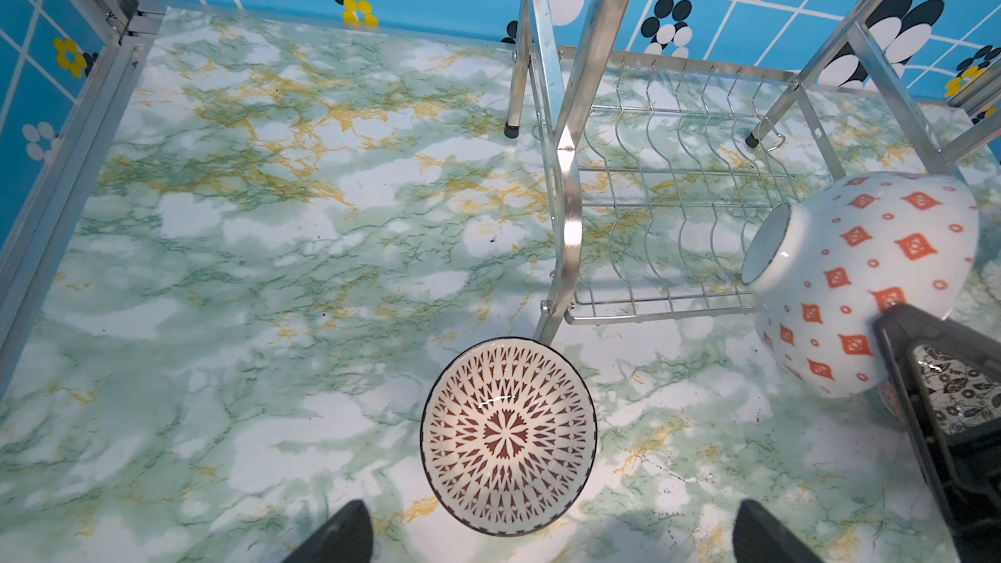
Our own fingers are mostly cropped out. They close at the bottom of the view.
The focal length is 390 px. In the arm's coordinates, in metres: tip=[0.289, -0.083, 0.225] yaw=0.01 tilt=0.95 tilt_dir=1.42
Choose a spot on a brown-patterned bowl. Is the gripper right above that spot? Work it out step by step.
Brown-patterned bowl: at (507, 436)
Spot straight below the gripper: (484, 513)
Offset right in the picture ≈ 0.017 m
Offset up in the picture ≈ 0.049 m
Picture right, in the arm's axes = (cos(yaw), sin(yaw)) = (cos(0.01), sin(0.01)) = (1.000, 0.010)
Picture up, in the arm's axes = (-sin(yaw), cos(yaw)) = (-0.010, 1.000)
Move = offset right · picture right + offset up · picture up = 0.017 · (1.000, 0.010) + 0.049 · (-0.010, 1.000) = (0.017, 0.049) m
New position = tip + move = (0.289, -0.083) + (0.017, 0.049) = (0.306, -0.034) m
Length of the move = √(0.017² + 0.049²) = 0.052 m
Lined up (within 0.02 m)? 0.052 ≥ 0.02, so no
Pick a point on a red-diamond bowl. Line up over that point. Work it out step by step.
Red-diamond bowl: at (863, 274)
Spot straight below the gripper: (484, 513)
Offset right in the picture ≈ 0.144 m
Offset up in the picture ≈ 0.088 m
Picture right, in the arm's axes = (cos(yaw), sin(yaw)) = (cos(0.01), sin(0.01)) = (1.000, 0.010)
Picture up, in the arm's axes = (-sin(yaw), cos(yaw)) = (-0.010, 1.000)
Move = offset right · picture right + offset up · picture up = 0.144 · (1.000, 0.010) + 0.088 · (-0.010, 1.000) = (0.143, 0.089) m
New position = tip + move = (0.289, -0.083) + (0.143, 0.089) = (0.432, 0.006) m
Length of the move = √(0.143² + 0.089²) = 0.168 m
Lined up already (within 0.02 m)? 0.168 ≥ 0.02, so no
